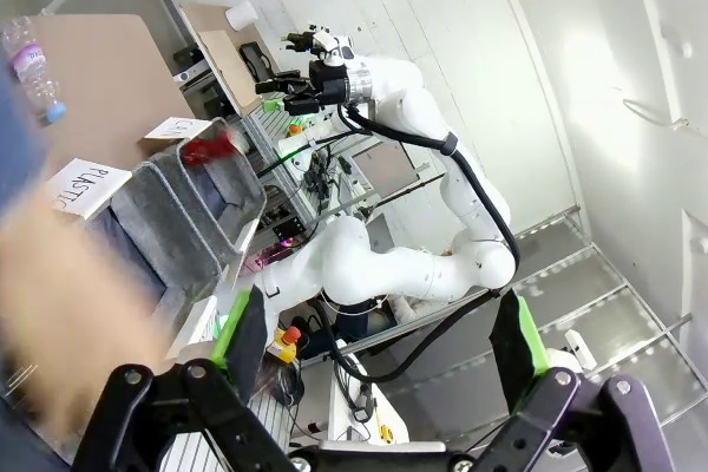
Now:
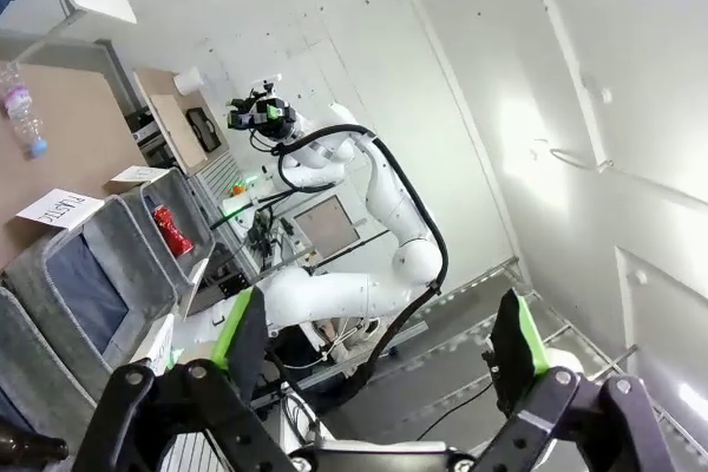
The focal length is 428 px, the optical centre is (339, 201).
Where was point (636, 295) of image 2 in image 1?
[698, 263]
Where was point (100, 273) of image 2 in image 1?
[133, 249]
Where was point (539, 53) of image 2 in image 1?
out of view
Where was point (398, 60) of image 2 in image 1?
out of view
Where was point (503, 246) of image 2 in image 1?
[565, 193]
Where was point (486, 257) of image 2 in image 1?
[548, 204]
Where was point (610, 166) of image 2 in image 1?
[685, 126]
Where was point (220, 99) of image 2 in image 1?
[275, 33]
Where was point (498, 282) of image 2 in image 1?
[558, 231]
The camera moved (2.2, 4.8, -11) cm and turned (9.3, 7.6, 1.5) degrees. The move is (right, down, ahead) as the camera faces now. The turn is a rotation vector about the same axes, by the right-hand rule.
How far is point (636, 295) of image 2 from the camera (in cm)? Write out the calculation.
Same point in image 1: (698, 263)
Lens distortion: too large to triangulate
Depth by eye ≈ 206.0 cm
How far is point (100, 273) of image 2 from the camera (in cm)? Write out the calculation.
Same point in image 1: (133, 249)
Lens distortion: too large to triangulate
Depth by eye ≈ 61.3 cm
